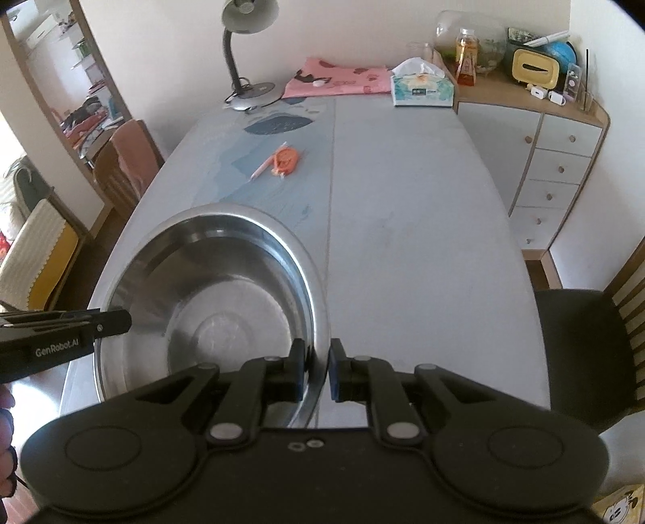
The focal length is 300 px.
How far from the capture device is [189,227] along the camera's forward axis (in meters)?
0.186

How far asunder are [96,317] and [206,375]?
14.0 centimetres

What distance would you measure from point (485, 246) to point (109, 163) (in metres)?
1.253

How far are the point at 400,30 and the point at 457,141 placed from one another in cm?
57.5

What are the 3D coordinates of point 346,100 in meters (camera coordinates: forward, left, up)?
(0.765, -0.087, 0.500)

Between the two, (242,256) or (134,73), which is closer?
(242,256)

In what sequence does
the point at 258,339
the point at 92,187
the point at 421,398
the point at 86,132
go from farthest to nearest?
1. the point at 86,132
2. the point at 92,187
3. the point at 258,339
4. the point at 421,398

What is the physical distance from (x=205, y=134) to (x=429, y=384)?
3.017 ft

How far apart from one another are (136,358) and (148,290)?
0.051 m

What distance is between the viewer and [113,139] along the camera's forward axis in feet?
3.091

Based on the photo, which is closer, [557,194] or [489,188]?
[489,188]

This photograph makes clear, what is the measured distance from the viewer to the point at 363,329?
387 mm

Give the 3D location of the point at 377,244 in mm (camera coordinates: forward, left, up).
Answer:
(460, -95, 45)

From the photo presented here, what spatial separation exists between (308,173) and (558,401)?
0.794 meters

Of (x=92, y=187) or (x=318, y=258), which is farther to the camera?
(x=92, y=187)

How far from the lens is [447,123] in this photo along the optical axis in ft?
2.067

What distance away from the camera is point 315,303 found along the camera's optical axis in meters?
0.144

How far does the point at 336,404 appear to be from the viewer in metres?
0.337

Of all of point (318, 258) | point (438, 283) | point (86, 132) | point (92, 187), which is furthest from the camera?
point (86, 132)

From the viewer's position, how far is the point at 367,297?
41.1 centimetres

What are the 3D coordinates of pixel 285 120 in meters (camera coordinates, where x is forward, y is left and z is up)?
(0.744, 0.084, 0.416)

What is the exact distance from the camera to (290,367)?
99 millimetres

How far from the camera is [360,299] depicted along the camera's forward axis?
0.412m
